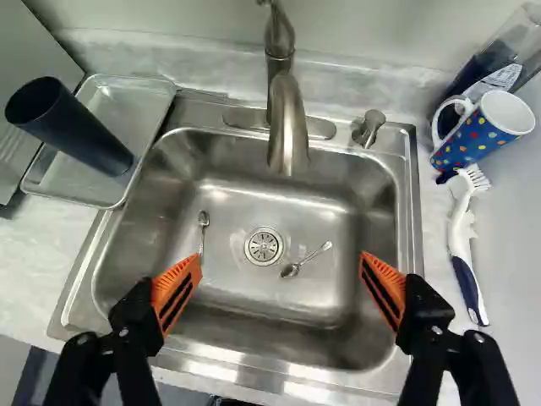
The spot at column 325, row 348 appears at a camera distance of 14 inches.
Comparing how far the spot at column 330, row 106 and the spot at column 421, row 227 are from the camera, the farther is the spot at column 330, row 106.
Comparing the spot at column 378, row 386 and the spot at column 210, row 37, the more distant object is the spot at column 210, row 37.
